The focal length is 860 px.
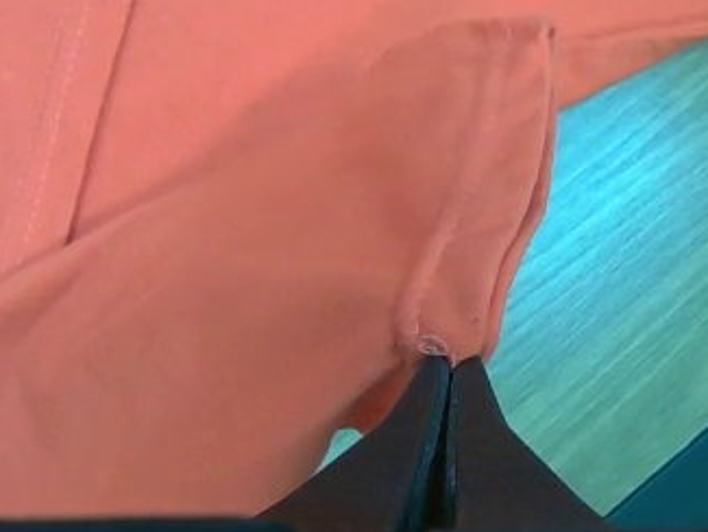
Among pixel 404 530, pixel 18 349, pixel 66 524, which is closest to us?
pixel 66 524

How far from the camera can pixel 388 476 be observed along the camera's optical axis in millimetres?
90

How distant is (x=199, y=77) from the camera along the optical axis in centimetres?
28.4

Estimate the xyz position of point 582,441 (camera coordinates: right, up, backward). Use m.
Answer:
(0.089, -0.068, -0.321)

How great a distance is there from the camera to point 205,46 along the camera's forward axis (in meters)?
0.284

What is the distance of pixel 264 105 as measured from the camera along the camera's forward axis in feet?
0.953

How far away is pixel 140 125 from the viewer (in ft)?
0.927

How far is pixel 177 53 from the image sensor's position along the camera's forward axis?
28.3 centimetres

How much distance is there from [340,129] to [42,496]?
15.0cm

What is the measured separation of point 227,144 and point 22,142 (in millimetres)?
60

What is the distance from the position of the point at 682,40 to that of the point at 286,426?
20.9 cm

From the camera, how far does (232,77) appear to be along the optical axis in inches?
11.28

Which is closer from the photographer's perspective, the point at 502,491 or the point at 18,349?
the point at 502,491

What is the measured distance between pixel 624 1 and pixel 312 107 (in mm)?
127

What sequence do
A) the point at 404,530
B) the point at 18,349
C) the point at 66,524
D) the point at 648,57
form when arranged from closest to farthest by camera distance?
the point at 66,524 → the point at 404,530 → the point at 18,349 → the point at 648,57

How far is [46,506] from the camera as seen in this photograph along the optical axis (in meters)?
0.282

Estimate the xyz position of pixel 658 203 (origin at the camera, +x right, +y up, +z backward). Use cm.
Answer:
(12.0, 2.5, -32.2)

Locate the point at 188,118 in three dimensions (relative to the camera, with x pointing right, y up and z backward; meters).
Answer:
(-0.052, 0.047, -0.286)

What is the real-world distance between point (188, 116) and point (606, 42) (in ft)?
0.508

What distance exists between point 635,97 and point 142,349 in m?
0.200

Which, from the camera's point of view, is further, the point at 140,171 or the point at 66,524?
the point at 140,171

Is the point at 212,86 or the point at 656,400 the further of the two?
the point at 656,400

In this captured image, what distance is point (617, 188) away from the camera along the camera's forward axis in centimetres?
31.9
